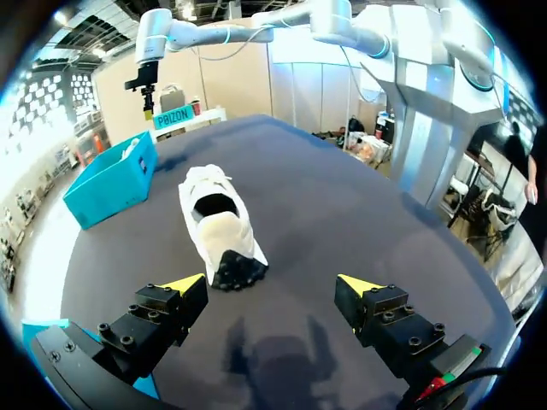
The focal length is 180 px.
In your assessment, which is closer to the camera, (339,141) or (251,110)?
(251,110)

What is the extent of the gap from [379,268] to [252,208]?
26.7cm

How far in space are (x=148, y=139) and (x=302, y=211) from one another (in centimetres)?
65.2

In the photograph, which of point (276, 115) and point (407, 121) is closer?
point (407, 121)

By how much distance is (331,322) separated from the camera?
7.68 inches

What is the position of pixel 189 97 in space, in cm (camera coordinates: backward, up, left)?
(-176.0, 138.4, 102.7)

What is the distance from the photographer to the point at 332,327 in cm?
18.9

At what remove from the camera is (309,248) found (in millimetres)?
290

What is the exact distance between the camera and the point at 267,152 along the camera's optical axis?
57.8 centimetres

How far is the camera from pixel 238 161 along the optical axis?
53.9 cm

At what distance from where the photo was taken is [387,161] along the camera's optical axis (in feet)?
6.723

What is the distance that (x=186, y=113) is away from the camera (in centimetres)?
145.2

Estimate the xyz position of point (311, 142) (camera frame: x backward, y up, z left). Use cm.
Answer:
(-63.2, 25.0, -14.7)

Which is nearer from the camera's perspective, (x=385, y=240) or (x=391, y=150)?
(x=385, y=240)

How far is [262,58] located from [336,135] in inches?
64.36

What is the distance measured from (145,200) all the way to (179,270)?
0.956 feet

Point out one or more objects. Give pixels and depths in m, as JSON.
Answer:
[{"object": "sneaker", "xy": [219, 223], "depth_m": 0.186}]

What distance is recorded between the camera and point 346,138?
214.6cm
